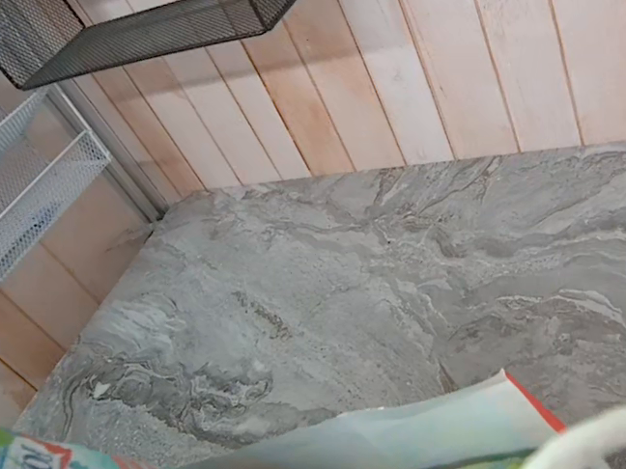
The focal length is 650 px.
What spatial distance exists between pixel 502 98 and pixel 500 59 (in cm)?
4.4

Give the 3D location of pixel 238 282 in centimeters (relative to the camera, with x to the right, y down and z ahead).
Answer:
(-7.8, 5.0, 76.8)

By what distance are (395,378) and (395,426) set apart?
14.29 inches

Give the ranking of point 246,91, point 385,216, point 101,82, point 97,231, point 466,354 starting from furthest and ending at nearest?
1. point 97,231
2. point 101,82
3. point 246,91
4. point 385,216
5. point 466,354

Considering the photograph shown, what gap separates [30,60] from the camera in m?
0.736

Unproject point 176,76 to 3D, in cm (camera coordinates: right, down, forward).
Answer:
(-15.8, -18.2, 83.5)

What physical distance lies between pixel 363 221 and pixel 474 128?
0.158 metres

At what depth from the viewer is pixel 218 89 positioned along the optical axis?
81.7 centimetres

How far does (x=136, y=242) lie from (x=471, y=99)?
553 mm

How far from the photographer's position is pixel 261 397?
2.046ft

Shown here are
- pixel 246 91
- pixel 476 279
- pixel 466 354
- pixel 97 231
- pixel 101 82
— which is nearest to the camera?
pixel 466 354

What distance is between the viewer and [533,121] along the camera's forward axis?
64.4 centimetres

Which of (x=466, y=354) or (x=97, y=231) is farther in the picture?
(x=97, y=231)

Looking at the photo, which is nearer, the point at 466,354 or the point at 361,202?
the point at 466,354

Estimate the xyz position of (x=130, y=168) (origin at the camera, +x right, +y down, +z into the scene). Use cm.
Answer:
(-24.4, -8.9, 97.5)

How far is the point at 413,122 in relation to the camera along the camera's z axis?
71.7 cm

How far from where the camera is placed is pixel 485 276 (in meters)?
0.581

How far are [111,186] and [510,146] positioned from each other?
0.577 meters

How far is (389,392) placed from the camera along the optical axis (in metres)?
0.549

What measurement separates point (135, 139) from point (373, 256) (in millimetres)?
428

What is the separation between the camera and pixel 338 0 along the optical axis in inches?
25.98

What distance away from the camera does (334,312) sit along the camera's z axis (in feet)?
2.139

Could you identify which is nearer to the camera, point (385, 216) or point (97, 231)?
point (385, 216)
